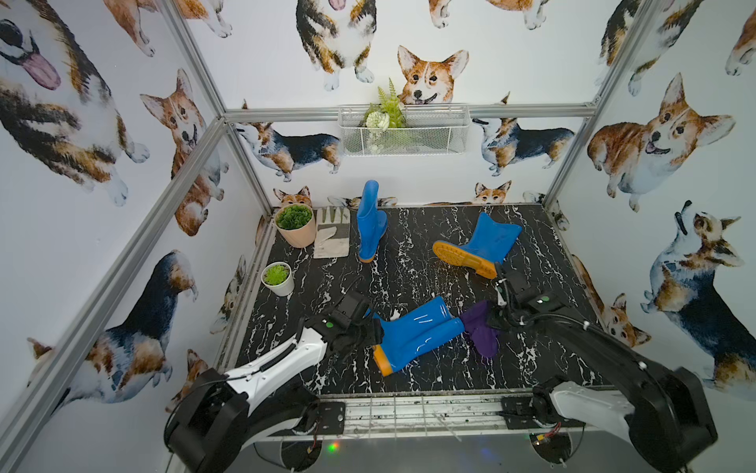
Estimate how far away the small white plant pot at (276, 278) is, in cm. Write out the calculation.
Opposite edges: (260, 278), (293, 278)
Real size ≈ 10.3 cm
Size in pixels = 293 - 260 = 33 px
Focal length ≈ 290 px
Depth = focal length · real size / size in pixels = 290 · 10.3 / 33 = 90.5 cm
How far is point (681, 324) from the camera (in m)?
0.707
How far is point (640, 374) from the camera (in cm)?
44.1
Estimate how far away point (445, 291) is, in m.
0.992
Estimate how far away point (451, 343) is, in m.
0.880
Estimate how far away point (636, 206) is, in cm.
83.7
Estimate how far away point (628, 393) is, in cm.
46.2
